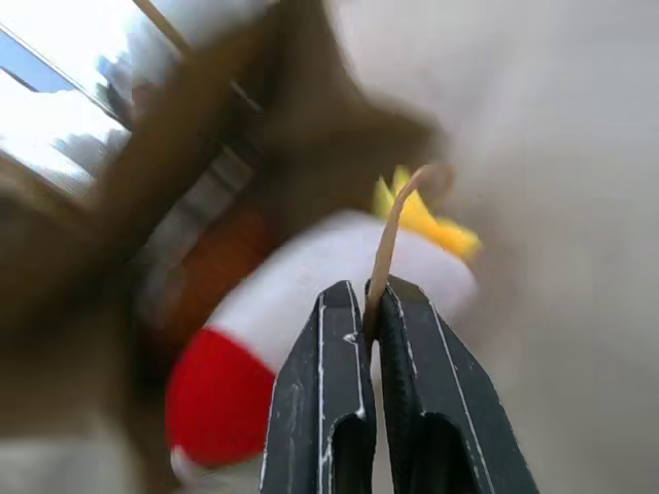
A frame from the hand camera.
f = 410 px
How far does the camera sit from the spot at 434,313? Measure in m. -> 0.074
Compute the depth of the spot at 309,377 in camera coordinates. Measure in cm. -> 6.3
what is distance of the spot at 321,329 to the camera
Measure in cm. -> 7.1
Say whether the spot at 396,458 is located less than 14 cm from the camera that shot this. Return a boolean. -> True
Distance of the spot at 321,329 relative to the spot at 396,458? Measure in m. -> 0.024
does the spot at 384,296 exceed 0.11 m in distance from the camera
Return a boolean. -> False
